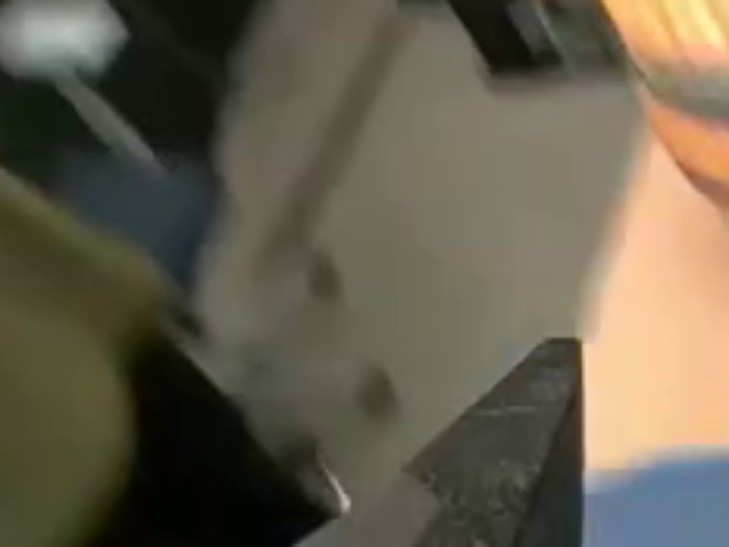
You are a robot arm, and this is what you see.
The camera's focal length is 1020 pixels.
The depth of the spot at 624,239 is 43 centimeters.
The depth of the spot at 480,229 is 214 centimeters.
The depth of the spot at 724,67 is 29 centimeters.
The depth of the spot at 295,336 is 232 centimeters.
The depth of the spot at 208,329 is 255 centimeters.
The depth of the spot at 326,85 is 290 centimeters.
